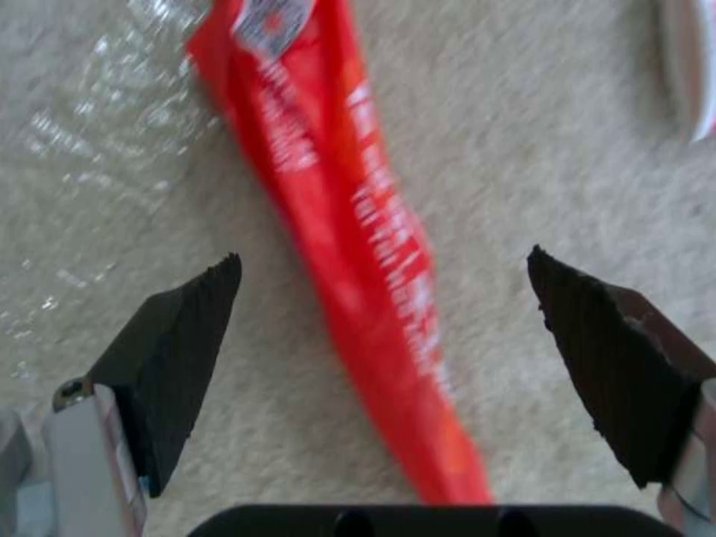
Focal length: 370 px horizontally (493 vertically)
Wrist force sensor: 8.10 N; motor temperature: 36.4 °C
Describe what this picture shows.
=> A long red wrapper with white lettering lies on a pale, speckled surface between two dark gripper fingers, with some crinkled clear plastic and part of a white and red object nearby.
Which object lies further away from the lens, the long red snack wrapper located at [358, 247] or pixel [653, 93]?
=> pixel [653, 93]
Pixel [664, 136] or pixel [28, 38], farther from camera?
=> pixel [664, 136]
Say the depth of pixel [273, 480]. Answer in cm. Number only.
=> 14.1
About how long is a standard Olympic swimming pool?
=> An Olympic swimming pool is 50 metres long.
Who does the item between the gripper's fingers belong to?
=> I can't tell that from a photo.
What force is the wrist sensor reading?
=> 8.10 N
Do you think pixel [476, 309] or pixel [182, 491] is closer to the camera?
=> pixel [182, 491]
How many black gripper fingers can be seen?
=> Two
